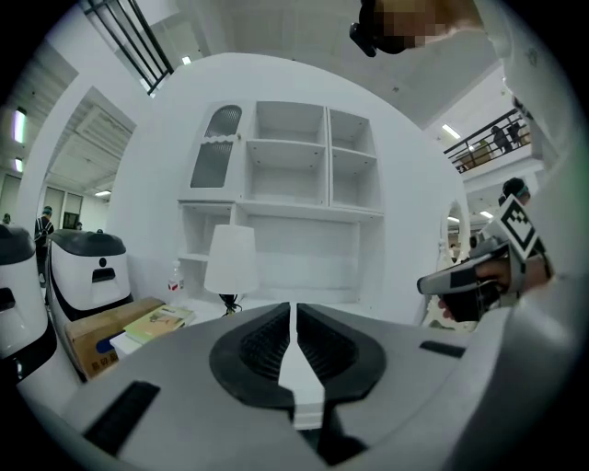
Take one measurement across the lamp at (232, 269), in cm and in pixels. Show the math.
True size ≈ 13.5 cm
Opposite edges: (206, 269), (257, 269)
Size in the image = 257 - 206 = 51 px
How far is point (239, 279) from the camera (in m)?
0.331
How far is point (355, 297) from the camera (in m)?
0.807
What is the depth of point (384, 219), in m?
0.616
